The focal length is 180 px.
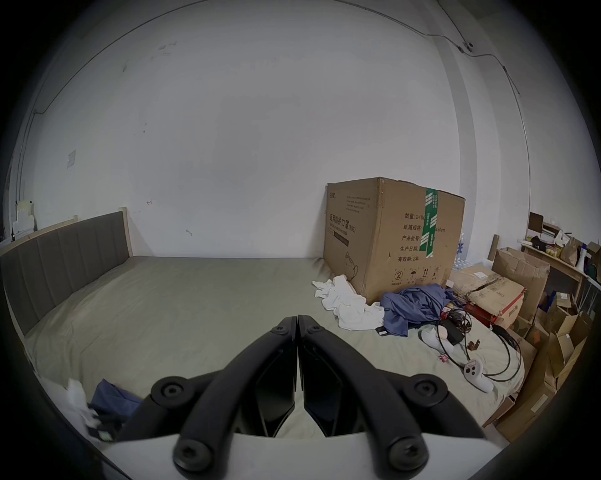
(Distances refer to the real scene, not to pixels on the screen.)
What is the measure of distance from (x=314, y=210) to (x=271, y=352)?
110.8cm

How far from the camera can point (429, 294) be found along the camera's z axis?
1.798ft

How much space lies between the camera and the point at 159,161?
35.18 inches

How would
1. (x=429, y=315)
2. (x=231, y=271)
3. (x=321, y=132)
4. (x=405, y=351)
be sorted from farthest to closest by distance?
(x=321, y=132) > (x=231, y=271) > (x=429, y=315) > (x=405, y=351)

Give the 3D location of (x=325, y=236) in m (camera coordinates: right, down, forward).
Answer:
(0.162, -0.027, 1.177)

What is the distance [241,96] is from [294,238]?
103.4 cm

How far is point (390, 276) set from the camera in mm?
621

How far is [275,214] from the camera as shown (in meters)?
1.112

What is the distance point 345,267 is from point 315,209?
474 mm

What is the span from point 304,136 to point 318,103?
0.880 ft

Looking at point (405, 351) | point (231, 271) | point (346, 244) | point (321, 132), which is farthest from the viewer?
point (321, 132)

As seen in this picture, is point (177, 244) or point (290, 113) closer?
point (290, 113)

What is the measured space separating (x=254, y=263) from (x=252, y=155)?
670mm

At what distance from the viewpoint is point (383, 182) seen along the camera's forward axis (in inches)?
20.64

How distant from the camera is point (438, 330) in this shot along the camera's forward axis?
1.364 feet

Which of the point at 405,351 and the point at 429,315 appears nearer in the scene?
the point at 405,351

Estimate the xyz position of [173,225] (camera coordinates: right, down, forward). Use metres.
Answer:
(-0.876, -0.106, 1.026)

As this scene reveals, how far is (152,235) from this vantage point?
1013mm

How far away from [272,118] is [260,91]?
236mm

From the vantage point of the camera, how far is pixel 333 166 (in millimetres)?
1081

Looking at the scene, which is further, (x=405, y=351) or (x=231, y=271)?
(x=231, y=271)

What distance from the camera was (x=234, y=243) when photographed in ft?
3.684

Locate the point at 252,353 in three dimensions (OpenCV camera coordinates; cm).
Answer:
(-2.1, 4.8, 6.4)
